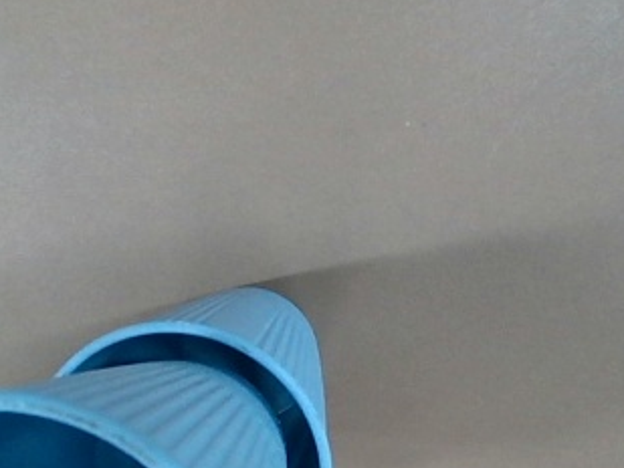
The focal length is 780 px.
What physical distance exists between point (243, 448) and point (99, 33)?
195mm

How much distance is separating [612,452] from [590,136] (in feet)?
0.41

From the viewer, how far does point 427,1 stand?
0.924ft

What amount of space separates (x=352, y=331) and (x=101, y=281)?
10.2 cm

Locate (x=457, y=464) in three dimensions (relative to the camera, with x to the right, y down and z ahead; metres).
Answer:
(0.059, 0.093, 0.311)

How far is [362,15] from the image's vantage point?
0.935 ft

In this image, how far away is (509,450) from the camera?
308mm

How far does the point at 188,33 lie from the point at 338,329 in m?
0.13

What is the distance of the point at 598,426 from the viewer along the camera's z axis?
0.992 feet

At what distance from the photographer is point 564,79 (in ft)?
0.92

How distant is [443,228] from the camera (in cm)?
29.5

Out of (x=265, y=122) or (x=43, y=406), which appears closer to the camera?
(x=43, y=406)

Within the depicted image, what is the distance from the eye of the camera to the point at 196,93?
29.6 centimetres

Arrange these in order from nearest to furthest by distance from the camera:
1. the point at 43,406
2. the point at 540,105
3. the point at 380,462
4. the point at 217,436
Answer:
the point at 43,406 → the point at 217,436 → the point at 540,105 → the point at 380,462

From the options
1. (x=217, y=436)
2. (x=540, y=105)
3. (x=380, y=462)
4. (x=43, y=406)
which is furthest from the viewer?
(x=380, y=462)

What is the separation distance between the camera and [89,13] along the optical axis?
295 mm

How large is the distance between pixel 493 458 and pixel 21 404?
230 millimetres

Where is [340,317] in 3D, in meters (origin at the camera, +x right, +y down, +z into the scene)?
(0.011, 0.033, 0.306)

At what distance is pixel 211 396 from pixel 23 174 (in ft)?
0.57

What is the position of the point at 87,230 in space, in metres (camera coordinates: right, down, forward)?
(-0.088, -0.001, 0.310)

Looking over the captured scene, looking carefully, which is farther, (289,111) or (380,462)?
(380,462)

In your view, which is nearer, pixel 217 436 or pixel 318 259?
pixel 217 436

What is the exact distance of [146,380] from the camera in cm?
16.6
